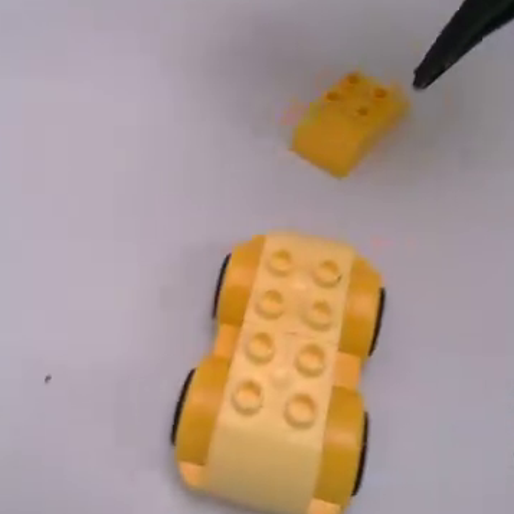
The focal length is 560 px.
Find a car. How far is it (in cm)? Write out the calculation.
Pixel: (282, 389)
Opposite edges: (252, 508), (320, 237)
Size in the image = √((320 − 252)² + (508 − 237)²) = 279 px
Actual size ≈ 9.0 cm
Depth = focal length × actual size / size in the image = 560 × 9.0 / 279 = 18.1 cm
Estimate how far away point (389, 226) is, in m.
0.253
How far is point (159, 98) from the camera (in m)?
0.302
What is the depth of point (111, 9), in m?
0.351
